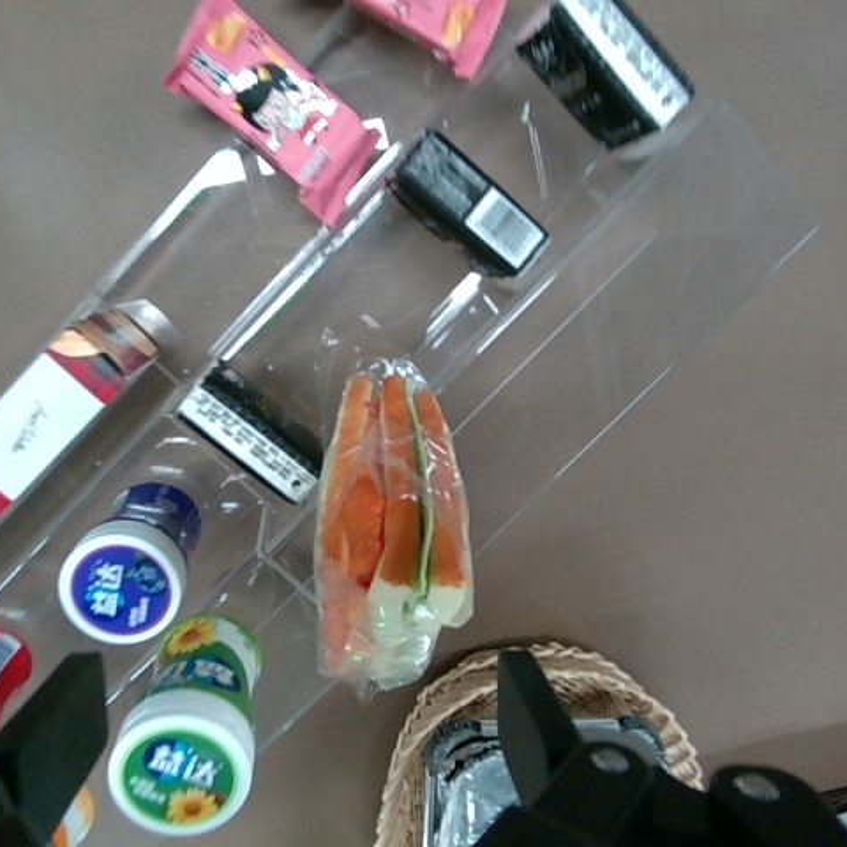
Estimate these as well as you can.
how to center the jaws on the small black packet at (445, 193)? left or right, up or down, how much
Tell me briefly.
Answer: Go 5.1 centimeters right and 13.6 centimeters up.
gripper pushed 10 centimeters where it points... still short of the small black packet at (445, 193)?
Answer: Yes.
